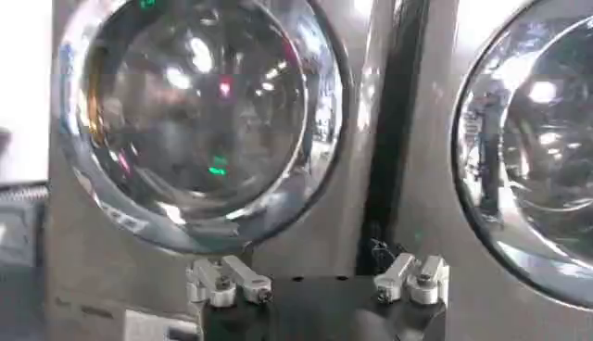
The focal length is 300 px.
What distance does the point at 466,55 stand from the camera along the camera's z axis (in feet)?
1.78

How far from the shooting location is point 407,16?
0.56 m

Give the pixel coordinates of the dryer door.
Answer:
[199, 103]

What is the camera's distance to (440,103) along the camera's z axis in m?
0.56

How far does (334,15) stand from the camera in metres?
0.54
